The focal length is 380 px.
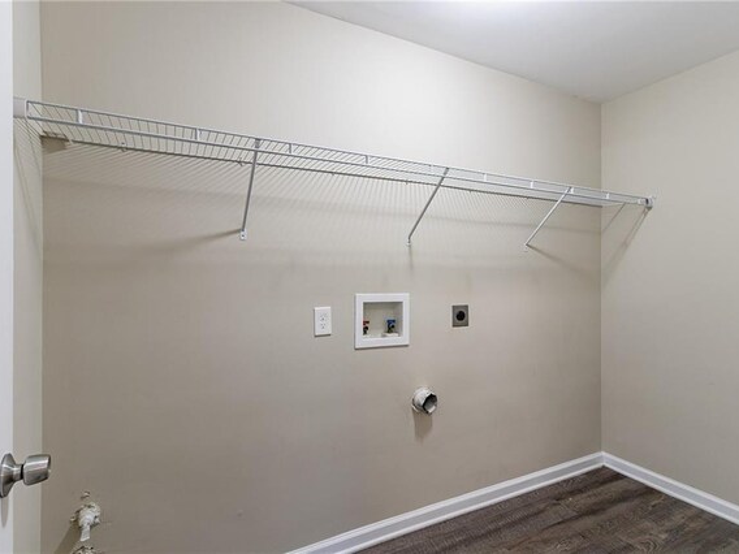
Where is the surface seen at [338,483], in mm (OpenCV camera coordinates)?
(-133, 921, 1679)

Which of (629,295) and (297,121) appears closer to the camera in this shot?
(297,121)

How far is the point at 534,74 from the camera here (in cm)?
210

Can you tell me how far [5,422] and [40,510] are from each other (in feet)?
2.71

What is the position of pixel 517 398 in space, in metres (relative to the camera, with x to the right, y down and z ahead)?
(0.85, 0.70, 2.11)

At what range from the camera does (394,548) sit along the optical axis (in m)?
1.72

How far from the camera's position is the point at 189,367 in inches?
56.5

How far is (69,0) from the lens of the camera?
1261 millimetres

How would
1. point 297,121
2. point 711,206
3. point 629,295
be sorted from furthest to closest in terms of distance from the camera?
point 629,295 → point 711,206 → point 297,121

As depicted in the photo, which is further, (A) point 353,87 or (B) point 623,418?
(B) point 623,418

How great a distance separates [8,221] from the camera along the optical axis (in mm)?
730

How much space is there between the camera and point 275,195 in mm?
1548

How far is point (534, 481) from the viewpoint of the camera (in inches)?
84.5

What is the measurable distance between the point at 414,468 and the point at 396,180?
1407 mm

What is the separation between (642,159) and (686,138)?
228mm

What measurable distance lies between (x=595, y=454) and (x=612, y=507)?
471mm

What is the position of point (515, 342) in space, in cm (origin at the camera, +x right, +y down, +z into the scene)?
(84, 38, 211)

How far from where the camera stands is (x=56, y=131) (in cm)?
125

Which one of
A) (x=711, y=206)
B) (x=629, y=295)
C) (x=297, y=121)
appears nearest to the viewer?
(x=297, y=121)

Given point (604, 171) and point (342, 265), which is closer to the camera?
point (342, 265)

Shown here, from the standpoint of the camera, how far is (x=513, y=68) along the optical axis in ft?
6.68

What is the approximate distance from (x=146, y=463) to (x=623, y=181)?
9.40 feet

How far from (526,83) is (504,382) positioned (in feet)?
5.66
